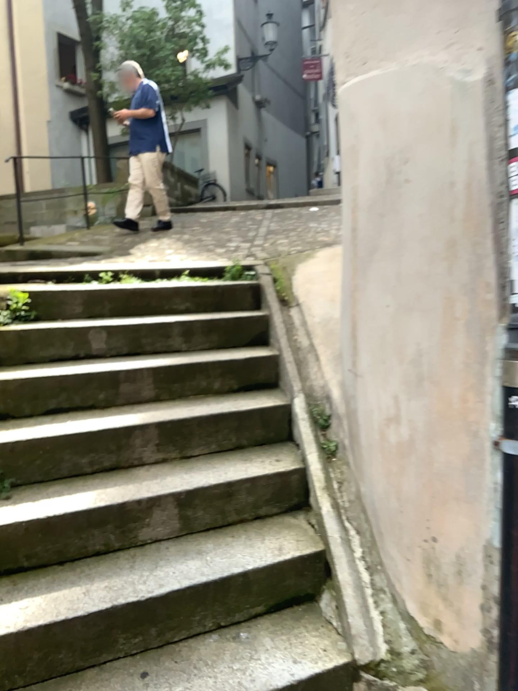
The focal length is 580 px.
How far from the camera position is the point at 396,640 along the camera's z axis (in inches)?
69.1

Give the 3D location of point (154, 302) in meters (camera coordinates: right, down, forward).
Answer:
(-0.61, -0.21, 3.40)

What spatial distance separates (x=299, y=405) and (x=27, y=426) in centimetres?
115

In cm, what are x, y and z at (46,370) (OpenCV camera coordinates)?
(-96, 14, 263)

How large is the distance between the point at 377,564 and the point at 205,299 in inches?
77.6

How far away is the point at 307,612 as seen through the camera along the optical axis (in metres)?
1.95

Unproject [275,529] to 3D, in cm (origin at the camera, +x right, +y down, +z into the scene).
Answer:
(6, 72, 218)

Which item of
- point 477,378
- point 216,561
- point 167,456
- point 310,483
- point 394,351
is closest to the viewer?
point 477,378

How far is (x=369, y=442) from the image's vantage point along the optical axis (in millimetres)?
1870

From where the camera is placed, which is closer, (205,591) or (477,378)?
(477,378)

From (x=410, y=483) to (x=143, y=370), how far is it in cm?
147

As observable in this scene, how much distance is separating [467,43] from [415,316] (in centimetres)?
78

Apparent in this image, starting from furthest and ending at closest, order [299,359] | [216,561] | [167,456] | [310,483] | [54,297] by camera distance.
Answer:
[54,297]
[299,359]
[167,456]
[310,483]
[216,561]

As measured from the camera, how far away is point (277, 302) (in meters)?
3.48

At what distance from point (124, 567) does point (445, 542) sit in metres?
1.03

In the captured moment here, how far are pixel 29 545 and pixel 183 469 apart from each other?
65 cm

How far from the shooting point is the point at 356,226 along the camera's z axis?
6.19 feet

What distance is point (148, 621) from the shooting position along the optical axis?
179 cm

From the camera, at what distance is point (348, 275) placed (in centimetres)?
191

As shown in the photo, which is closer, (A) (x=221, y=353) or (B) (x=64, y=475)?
(B) (x=64, y=475)

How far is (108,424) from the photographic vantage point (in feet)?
7.77

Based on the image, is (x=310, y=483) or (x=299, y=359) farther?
(x=299, y=359)

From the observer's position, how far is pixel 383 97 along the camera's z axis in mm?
1801
